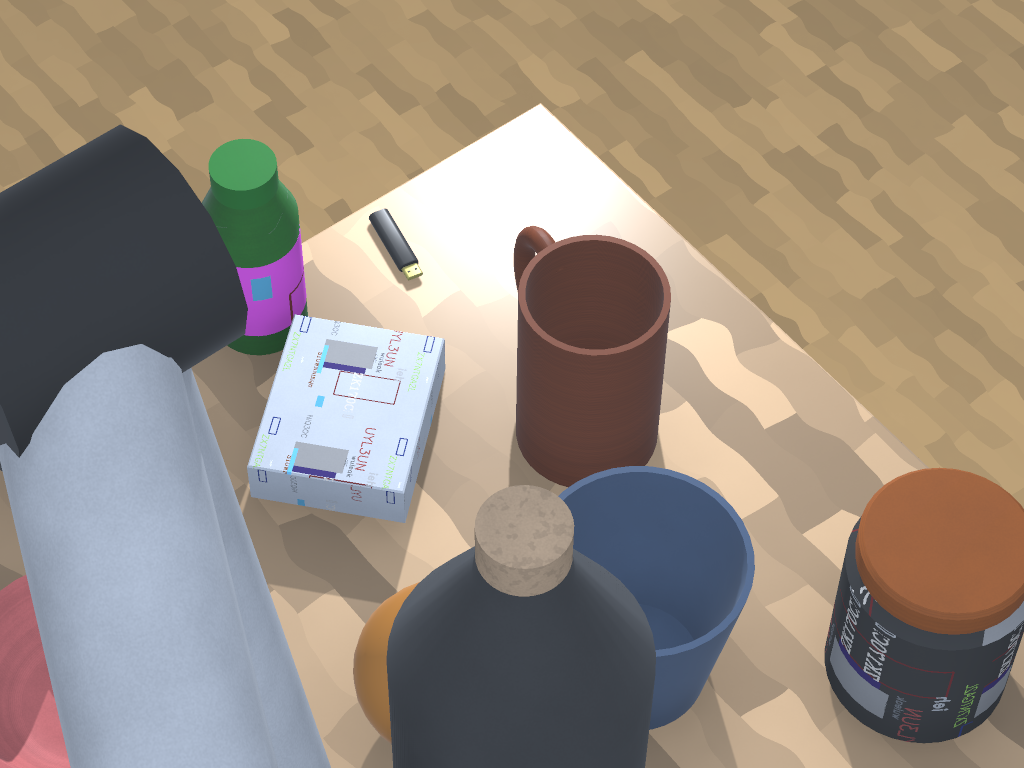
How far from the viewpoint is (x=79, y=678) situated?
2.069 feet

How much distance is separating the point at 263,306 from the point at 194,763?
54.9 centimetres

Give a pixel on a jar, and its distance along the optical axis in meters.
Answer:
(929, 606), 0.987 meters

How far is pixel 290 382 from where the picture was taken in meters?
1.14

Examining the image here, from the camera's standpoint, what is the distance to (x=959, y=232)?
2438mm

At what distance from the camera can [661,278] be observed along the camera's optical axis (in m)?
1.08

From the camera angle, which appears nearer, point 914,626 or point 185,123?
point 914,626

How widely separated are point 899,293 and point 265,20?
2.336 feet

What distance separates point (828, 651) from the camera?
42.23 inches

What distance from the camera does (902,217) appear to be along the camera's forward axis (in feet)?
8.03

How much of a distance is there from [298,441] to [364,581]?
69 mm

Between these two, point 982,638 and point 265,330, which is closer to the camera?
point 982,638

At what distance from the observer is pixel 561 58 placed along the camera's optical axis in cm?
256.8

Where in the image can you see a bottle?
(259,240)

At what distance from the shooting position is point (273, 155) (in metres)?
1.11

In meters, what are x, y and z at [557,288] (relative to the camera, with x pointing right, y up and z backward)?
(0.020, 0.042, -1.117)

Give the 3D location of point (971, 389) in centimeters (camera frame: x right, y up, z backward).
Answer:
(42.3, -0.5, -232.9)

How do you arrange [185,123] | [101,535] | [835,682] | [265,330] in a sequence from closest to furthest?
[101,535], [835,682], [265,330], [185,123]

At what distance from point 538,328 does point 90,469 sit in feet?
1.48
